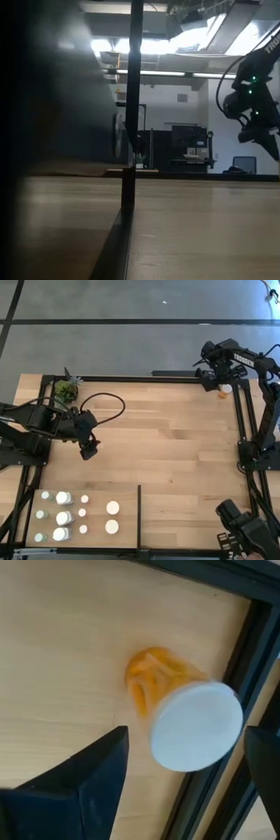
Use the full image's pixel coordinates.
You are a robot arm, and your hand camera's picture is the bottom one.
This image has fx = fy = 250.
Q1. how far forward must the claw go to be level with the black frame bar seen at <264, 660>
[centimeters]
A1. 6.8 centimeters

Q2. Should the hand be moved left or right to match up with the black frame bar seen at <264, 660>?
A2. Right

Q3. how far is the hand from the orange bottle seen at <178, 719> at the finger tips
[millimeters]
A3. 13 millimeters

